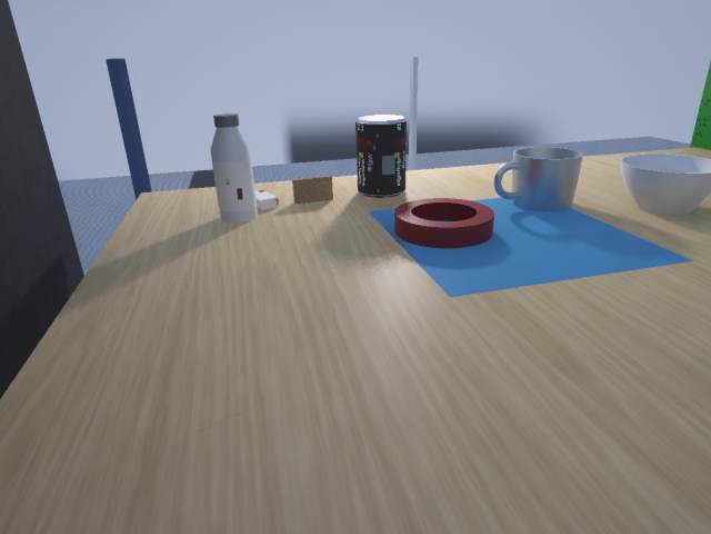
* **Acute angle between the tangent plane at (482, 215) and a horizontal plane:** 1 degree
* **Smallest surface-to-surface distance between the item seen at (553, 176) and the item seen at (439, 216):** 5.1 cm
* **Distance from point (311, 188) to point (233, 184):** 12.8 cm
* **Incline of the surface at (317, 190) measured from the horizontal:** 90 degrees
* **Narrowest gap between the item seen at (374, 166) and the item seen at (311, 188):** 4.3 cm
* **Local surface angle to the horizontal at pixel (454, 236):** 90 degrees
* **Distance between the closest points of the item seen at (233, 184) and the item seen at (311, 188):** 6.4 cm
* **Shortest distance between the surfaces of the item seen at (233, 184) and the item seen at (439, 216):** 19.0 cm
